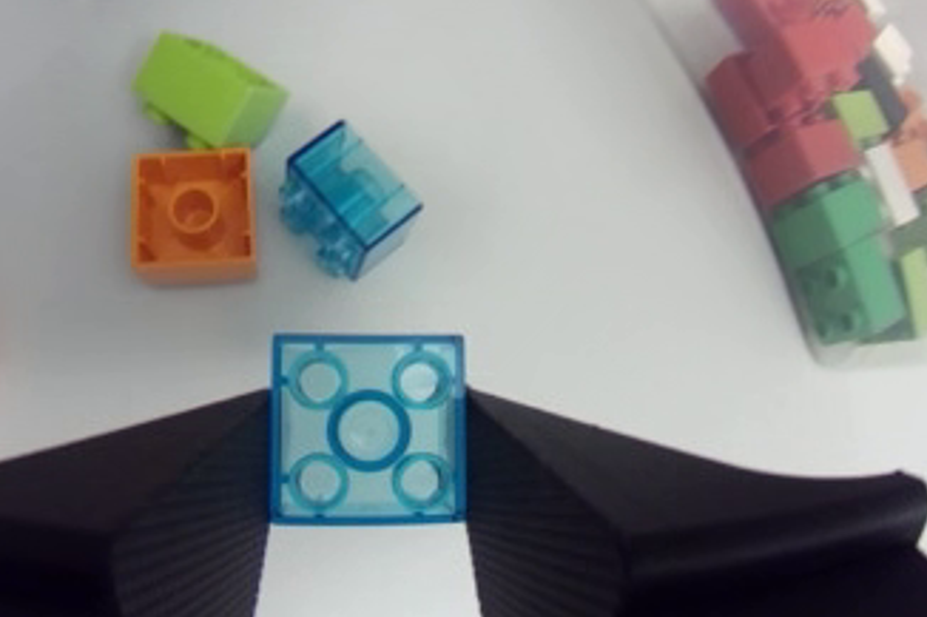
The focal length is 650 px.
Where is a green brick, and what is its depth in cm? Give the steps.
Location: (206, 95)
Edge pixels: (184, 131), (229, 59)
Apparent size = sqrt((229 - 184)^2 + (131 - 59)^2) = 85 px
True size ≈ 2.2 cm
Depth = focal length * true size / apparent size = 650 * 2.2 / 85 = 16.8 cm
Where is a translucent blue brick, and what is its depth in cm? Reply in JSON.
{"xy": [368, 390], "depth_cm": 9.8}
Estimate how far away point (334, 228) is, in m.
0.160
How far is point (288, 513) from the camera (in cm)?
9.2
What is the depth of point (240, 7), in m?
0.208
